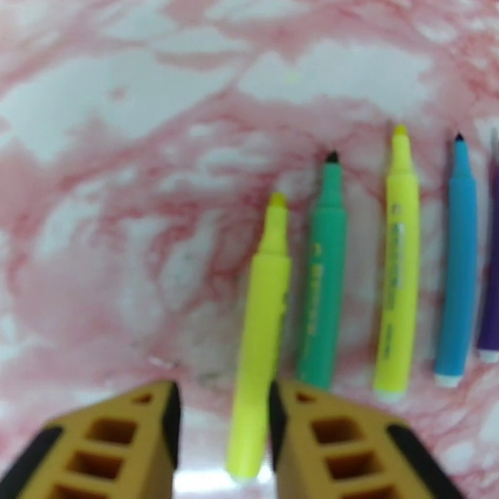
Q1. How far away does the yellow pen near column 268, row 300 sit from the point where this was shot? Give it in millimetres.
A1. Approximately 133 mm.

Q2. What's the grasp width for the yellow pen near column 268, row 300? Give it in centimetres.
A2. Around 1.5 cm, I'd say.

